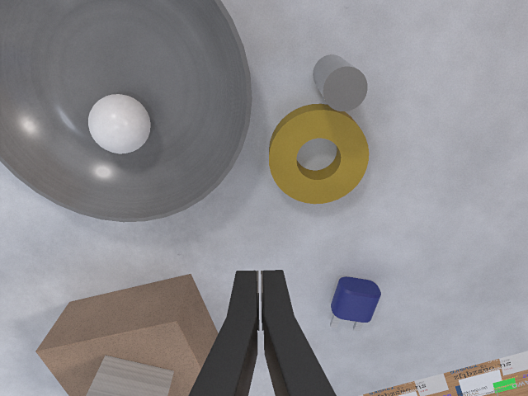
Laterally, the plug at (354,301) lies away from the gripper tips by 81 mm right.
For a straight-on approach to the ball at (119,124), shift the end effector 88 mm left and 44 mm up.
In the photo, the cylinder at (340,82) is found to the right of the gripper.
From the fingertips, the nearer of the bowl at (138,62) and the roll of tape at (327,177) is the roll of tape.
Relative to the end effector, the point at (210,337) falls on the left.
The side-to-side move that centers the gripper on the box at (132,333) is 98 mm left.
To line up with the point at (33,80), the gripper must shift left.
